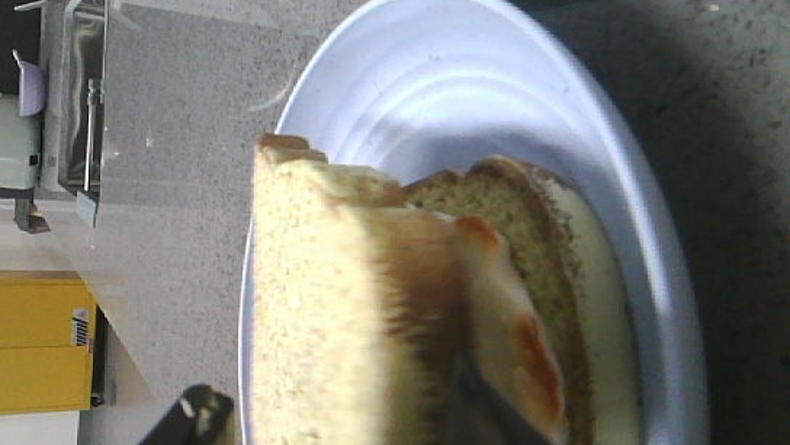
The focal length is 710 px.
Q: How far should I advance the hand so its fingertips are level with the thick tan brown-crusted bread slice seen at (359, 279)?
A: Roughly 2.9 centimeters.
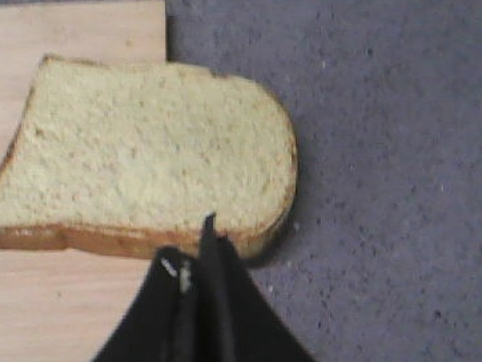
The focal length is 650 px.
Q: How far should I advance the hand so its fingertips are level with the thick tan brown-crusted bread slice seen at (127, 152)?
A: Roughly 19.5 centimeters.
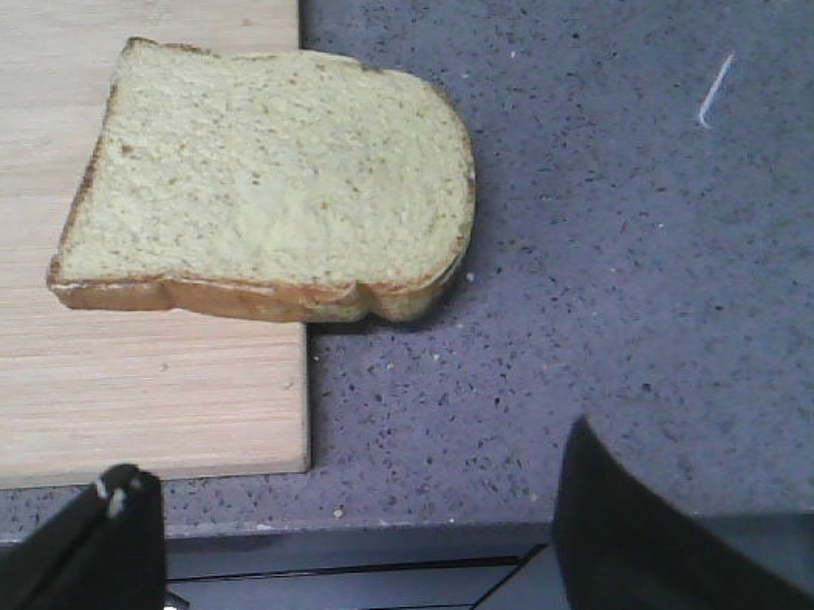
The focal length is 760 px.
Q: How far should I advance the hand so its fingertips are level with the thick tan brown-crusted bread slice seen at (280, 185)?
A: Roughly 17.5 centimeters.
